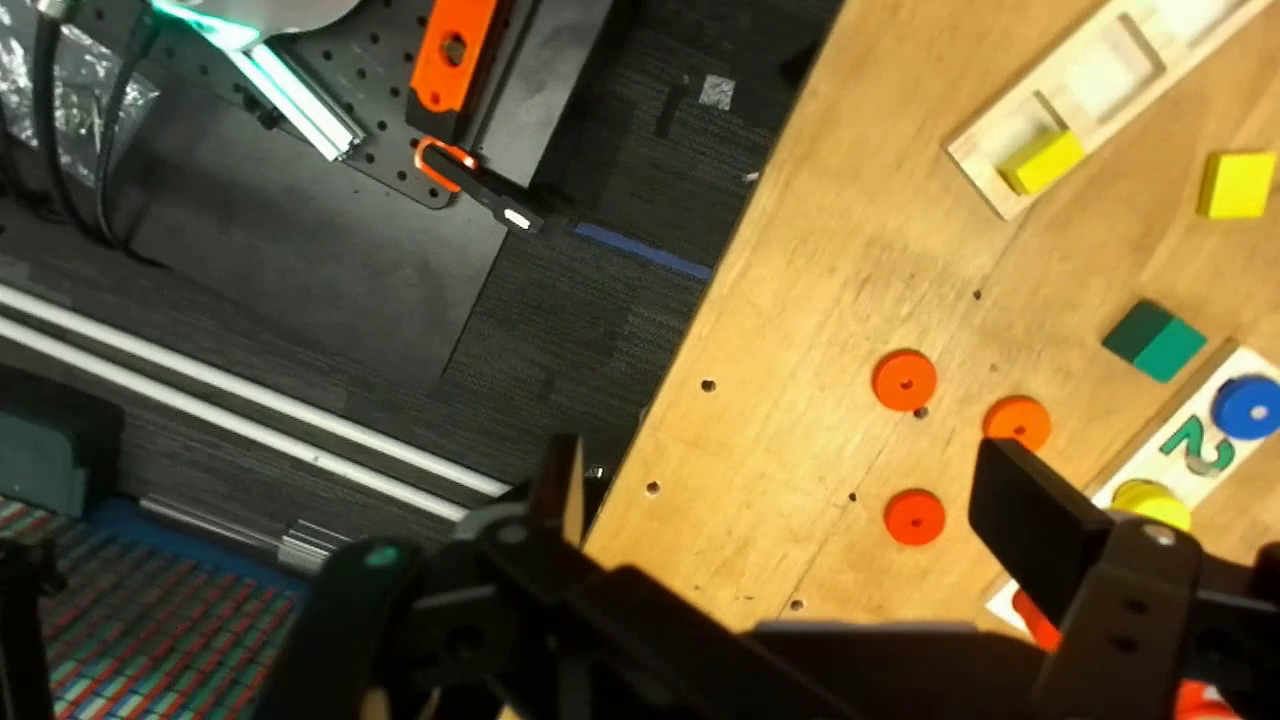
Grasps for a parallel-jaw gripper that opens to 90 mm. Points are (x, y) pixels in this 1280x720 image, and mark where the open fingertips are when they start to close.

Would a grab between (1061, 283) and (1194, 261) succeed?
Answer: No

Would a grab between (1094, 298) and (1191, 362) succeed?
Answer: Yes

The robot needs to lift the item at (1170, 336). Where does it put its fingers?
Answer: [[1141, 263], [1163, 392]]

